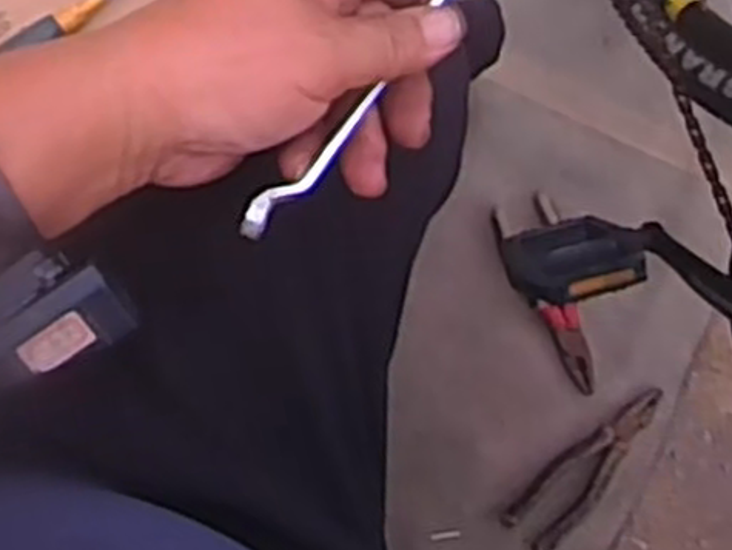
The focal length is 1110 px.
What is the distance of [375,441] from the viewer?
0.50 meters

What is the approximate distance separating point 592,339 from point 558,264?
0.19 meters

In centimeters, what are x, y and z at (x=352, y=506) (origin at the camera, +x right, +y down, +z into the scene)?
(-0.6, 10.1, 48.7)

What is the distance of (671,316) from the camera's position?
3.045 feet

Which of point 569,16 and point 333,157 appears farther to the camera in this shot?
point 569,16

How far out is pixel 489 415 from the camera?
92.4 cm

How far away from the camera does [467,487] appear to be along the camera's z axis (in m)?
0.93

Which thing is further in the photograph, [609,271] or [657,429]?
[657,429]

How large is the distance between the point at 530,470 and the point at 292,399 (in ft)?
1.62

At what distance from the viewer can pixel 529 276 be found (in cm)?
74.7

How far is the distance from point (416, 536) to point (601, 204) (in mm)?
316

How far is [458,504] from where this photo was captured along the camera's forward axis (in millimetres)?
926

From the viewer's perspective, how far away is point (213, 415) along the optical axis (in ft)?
1.48

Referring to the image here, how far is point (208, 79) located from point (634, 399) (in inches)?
25.10

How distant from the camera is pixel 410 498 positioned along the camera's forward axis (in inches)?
36.87

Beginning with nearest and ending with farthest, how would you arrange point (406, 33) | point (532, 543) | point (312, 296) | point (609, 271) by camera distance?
point (406, 33)
point (312, 296)
point (609, 271)
point (532, 543)

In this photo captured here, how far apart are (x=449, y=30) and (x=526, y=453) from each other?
0.58 metres

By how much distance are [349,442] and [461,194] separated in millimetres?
455

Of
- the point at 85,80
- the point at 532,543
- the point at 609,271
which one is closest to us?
the point at 85,80

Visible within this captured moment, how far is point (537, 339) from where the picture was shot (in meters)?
0.92

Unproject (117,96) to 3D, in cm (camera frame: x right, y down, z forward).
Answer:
(-8.1, -5.8, 35.8)

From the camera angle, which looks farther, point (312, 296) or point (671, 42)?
point (671, 42)

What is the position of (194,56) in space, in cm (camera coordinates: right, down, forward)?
(-5.6, -7.2, 36.2)
